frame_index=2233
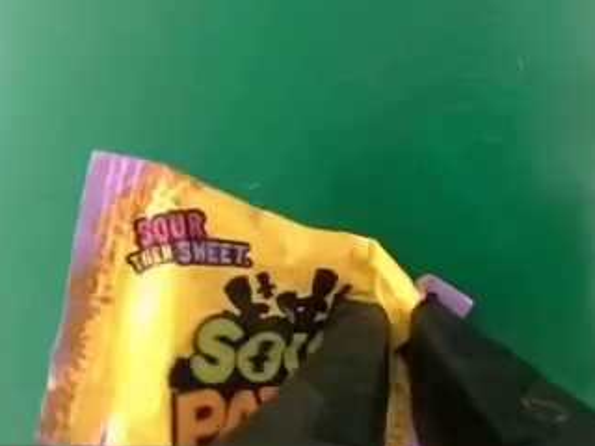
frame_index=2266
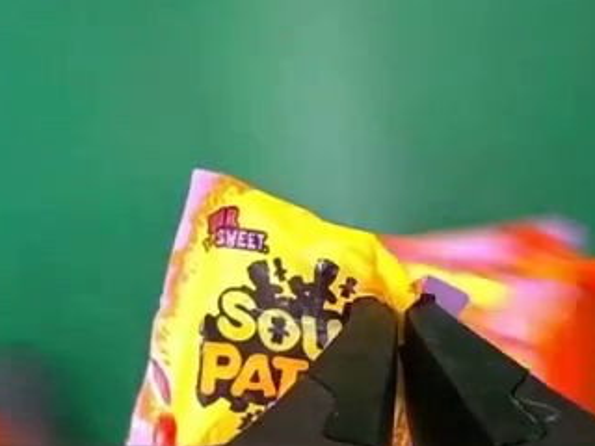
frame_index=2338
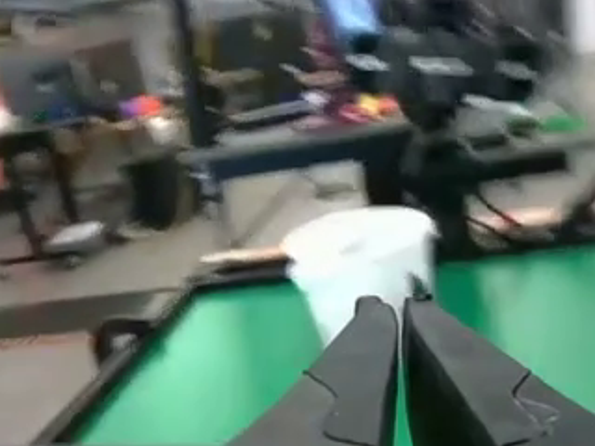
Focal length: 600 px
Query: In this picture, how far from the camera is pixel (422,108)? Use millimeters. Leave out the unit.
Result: 671
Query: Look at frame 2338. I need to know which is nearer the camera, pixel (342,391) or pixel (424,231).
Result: pixel (342,391)
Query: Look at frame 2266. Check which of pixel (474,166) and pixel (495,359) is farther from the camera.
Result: pixel (474,166)
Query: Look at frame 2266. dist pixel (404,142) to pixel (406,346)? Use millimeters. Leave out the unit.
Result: 218
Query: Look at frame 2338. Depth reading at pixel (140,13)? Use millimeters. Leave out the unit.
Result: 5583
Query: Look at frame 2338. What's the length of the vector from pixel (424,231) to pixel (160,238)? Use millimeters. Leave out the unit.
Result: 4097
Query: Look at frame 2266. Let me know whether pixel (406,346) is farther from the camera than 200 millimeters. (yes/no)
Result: No
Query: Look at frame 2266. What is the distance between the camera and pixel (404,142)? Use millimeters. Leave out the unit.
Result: 299
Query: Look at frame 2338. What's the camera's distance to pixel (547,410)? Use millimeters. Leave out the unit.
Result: 64
